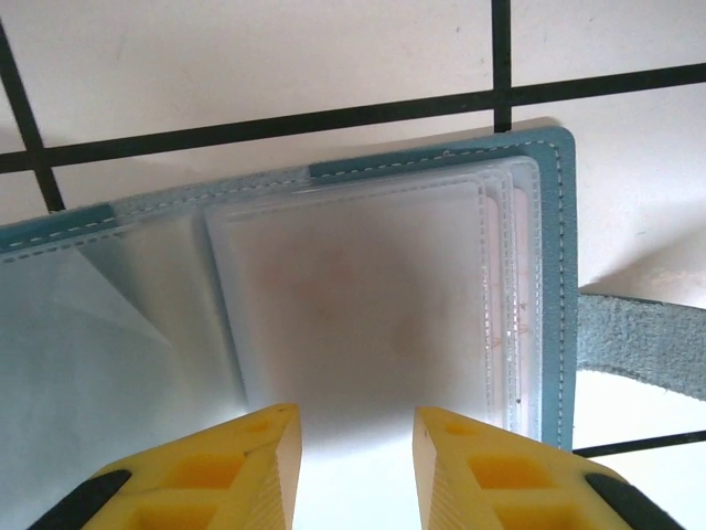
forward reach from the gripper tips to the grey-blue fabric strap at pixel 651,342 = 2.2 cm
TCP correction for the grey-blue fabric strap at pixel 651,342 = 7.5 cm right; 0.6 cm up
